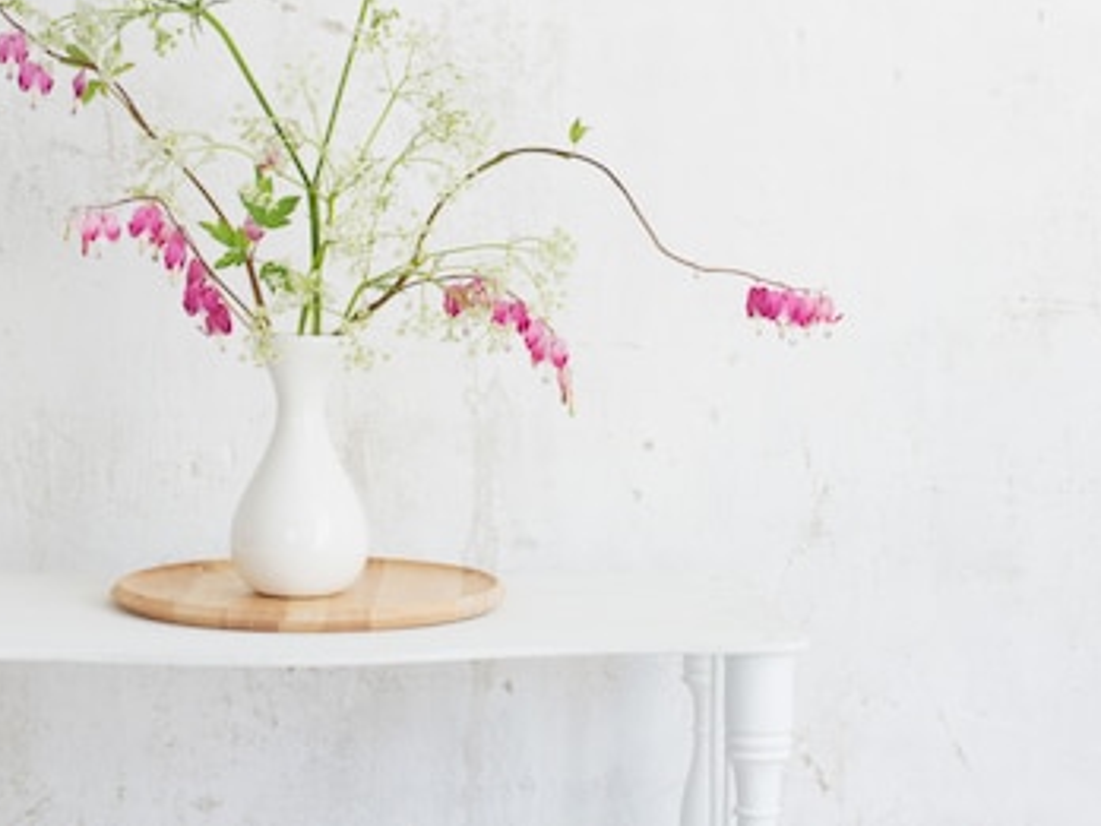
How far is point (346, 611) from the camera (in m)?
2.23
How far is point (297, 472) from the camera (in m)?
2.27
